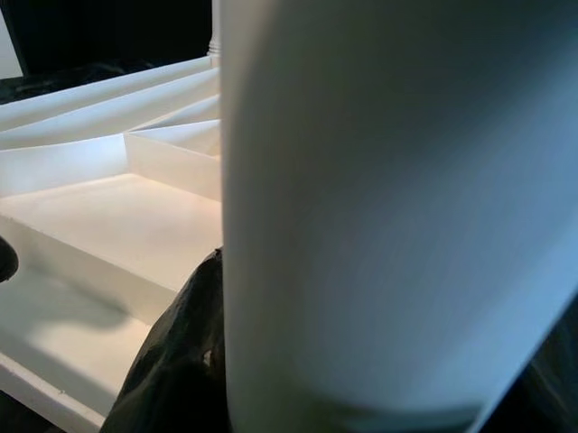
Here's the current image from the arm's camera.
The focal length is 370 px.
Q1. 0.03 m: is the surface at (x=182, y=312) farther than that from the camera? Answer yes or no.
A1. yes

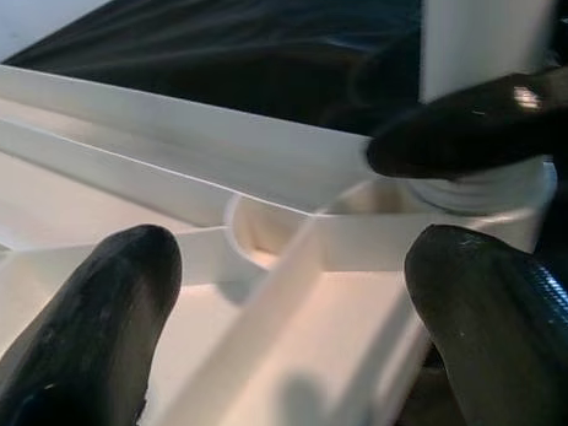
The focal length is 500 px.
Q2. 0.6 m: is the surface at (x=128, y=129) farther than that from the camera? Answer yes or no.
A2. no

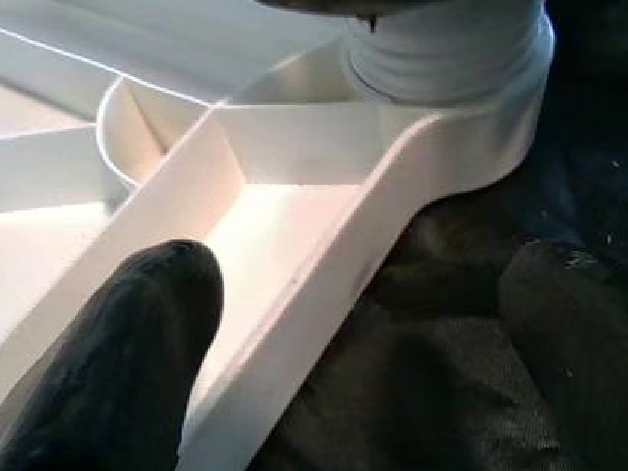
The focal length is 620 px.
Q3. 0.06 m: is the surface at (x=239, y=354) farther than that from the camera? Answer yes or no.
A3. yes

